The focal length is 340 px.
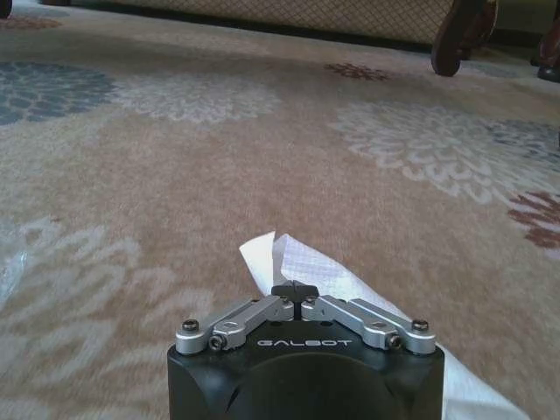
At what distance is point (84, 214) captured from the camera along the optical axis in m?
0.34

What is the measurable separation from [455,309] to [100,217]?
33.8 centimetres

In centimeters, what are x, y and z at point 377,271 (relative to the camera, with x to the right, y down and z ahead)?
(9.4, 5.5, 31.7)

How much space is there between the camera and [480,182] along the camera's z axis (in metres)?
0.50

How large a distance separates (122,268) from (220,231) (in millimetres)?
96

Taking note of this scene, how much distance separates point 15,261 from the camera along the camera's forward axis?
278 millimetres

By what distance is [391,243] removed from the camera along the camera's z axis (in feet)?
1.16

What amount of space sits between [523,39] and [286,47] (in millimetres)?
1975

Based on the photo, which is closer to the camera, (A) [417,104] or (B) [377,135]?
(B) [377,135]

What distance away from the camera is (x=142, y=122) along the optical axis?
0.55 meters

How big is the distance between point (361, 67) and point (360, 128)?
58.4cm

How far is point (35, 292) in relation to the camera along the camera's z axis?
0.840ft

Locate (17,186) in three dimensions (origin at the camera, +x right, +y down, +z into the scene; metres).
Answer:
(-0.276, -0.027, 0.364)

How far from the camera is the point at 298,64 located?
3.414ft

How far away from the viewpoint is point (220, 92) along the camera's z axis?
2.364 feet

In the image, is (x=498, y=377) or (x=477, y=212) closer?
(x=498, y=377)

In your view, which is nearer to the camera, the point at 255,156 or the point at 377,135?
the point at 255,156

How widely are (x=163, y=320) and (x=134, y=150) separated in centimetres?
28.7

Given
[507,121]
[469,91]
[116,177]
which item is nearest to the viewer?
[116,177]

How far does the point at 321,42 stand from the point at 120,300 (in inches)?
59.20

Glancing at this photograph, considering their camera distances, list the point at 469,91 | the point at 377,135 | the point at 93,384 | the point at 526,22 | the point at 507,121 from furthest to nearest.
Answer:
the point at 526,22, the point at 469,91, the point at 507,121, the point at 377,135, the point at 93,384

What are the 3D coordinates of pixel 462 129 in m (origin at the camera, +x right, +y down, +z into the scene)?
(0.381, -0.170, 0.694)

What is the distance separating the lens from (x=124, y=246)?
0.31 metres
